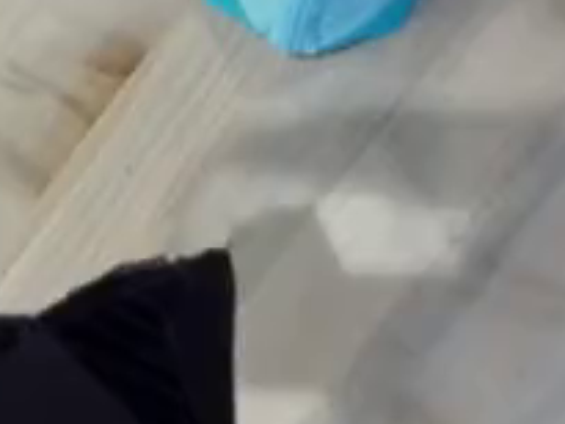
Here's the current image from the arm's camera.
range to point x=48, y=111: 40.2cm
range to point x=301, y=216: 39.0cm
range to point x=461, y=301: 38.2cm
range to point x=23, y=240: 40.2cm
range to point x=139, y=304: 16.6cm
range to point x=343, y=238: 38.8cm
